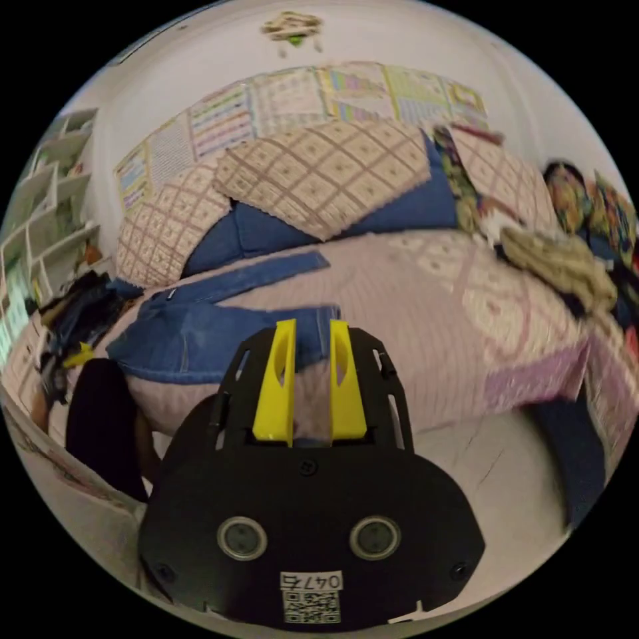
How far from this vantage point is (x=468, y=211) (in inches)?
28.92

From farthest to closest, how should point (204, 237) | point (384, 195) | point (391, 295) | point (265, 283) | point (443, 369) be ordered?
point (204, 237)
point (384, 195)
point (265, 283)
point (391, 295)
point (443, 369)

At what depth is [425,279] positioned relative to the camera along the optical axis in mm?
420

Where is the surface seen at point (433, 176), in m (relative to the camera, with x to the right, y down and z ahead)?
(0.598, -0.787, 0.710)

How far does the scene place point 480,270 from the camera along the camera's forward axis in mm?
468

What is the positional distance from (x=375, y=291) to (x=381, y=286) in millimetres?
30

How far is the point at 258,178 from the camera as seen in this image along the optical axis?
762mm

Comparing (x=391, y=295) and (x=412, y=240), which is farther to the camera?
(x=412, y=240)

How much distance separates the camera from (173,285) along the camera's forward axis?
0.879m

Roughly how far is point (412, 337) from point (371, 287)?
186 millimetres

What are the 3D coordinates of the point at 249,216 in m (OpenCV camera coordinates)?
(-0.375, -0.544, 0.832)

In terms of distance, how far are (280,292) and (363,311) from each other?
0.258 m

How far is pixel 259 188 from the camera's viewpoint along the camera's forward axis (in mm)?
776

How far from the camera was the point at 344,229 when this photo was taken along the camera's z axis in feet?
2.690

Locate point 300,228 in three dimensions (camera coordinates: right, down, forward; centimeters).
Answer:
(-10.5, -44.3, 81.7)

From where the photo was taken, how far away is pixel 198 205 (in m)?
0.804

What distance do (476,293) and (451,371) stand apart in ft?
0.847

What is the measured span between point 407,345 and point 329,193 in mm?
788

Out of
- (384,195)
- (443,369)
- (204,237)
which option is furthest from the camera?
(204,237)

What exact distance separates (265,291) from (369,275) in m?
0.309

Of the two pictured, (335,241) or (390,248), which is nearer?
(390,248)

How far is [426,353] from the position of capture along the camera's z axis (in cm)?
29.5

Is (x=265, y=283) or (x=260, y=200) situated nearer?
(x=265, y=283)
